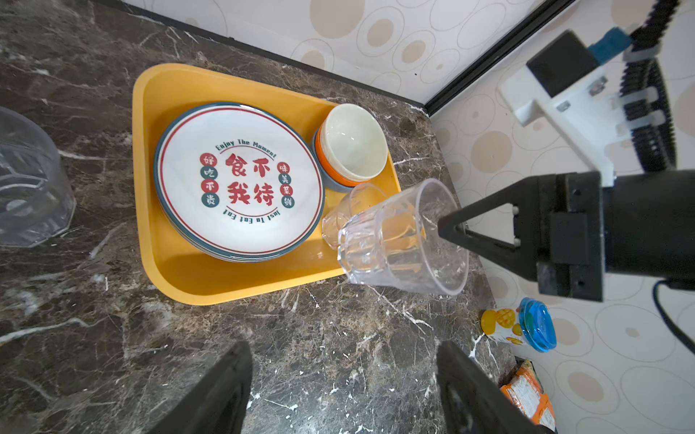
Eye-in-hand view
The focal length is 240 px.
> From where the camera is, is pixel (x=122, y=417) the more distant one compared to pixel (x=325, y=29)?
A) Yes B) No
B) No
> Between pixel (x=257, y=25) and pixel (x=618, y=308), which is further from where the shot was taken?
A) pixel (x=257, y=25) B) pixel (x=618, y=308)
B) pixel (x=618, y=308)
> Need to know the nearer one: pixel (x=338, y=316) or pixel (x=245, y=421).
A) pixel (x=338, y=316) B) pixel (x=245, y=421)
B) pixel (x=245, y=421)
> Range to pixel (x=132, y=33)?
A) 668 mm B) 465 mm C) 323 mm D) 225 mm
C) 323 mm
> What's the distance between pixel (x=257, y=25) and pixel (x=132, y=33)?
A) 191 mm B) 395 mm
A) 191 mm
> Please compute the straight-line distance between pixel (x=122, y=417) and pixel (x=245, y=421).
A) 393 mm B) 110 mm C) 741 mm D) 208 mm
B) 110 mm
